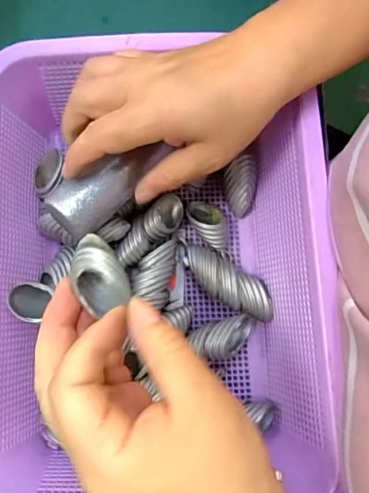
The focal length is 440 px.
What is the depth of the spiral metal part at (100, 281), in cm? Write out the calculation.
Edges: (85, 235), (123, 305)
Actual size: about 3.8 cm
Apparent size = sqrt((123 - 85)^2 + (305 - 235)^2) = 80 px
Distance = focal length * actual size / apparent size = 440 * 3.8 / 80 = 20.9 cm
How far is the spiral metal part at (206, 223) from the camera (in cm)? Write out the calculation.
Edges: (189, 202), (226, 248)
Actual size: about 4.6 cm
Apparent size = sqrt((226 - 189)^2 + (248 - 202)^2) = 59 px
Distance = focal length * actual size / apparent size = 440 * 4.6 / 59 = 34.3 cm
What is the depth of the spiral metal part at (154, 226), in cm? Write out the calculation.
Edges: (117, 257), (181, 201)
Actual size: about 6.5 cm
Apparent size = sqrt((181 - 117)^2 + (257 - 201)^2) = 85 px
Distance = focal length * actual size / apparent size = 440 * 6.5 / 85 = 33.6 cm
